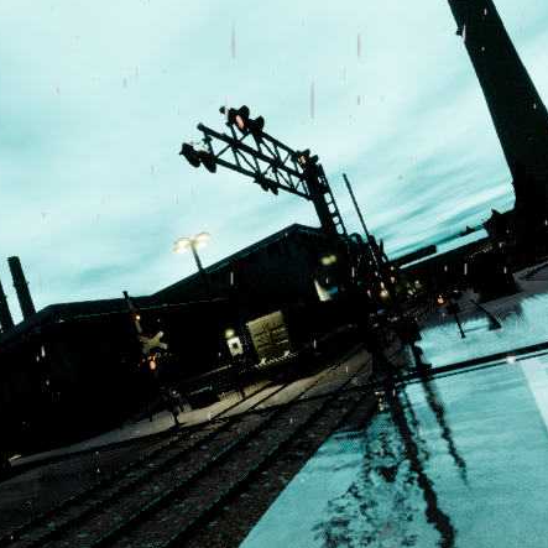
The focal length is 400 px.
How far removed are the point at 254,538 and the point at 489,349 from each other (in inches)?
441

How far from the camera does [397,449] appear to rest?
27.2ft

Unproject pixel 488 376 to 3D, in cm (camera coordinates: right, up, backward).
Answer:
(611, -305, -1180)

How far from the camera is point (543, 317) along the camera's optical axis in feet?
56.1

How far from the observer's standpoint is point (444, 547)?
4.73 meters

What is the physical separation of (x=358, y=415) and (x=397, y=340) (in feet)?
47.2

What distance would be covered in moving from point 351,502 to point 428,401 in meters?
5.48

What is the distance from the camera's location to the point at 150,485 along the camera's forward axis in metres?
10.9

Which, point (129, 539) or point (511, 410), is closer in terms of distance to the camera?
point (129, 539)

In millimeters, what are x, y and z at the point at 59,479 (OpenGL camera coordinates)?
(-10042, -9647, -16787)

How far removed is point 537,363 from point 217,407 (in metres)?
15.7

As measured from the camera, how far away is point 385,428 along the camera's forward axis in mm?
9914

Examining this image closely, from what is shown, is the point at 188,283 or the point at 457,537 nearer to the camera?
the point at 457,537

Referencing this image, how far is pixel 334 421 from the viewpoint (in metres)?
11.9

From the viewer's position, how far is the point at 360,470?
7.76 m

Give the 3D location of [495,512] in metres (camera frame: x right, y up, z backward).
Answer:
(2.87, -3.15, -5.16)

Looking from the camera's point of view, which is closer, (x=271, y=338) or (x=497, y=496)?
(x=497, y=496)

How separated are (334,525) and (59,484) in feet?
49.6

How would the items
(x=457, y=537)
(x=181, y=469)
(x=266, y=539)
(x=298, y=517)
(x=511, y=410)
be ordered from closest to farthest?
(x=457, y=537) → (x=266, y=539) → (x=298, y=517) → (x=511, y=410) → (x=181, y=469)

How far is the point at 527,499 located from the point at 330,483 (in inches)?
134

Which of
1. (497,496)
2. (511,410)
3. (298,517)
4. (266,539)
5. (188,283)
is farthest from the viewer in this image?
(188,283)

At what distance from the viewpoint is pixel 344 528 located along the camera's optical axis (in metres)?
5.77

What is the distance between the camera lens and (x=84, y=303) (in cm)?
3150
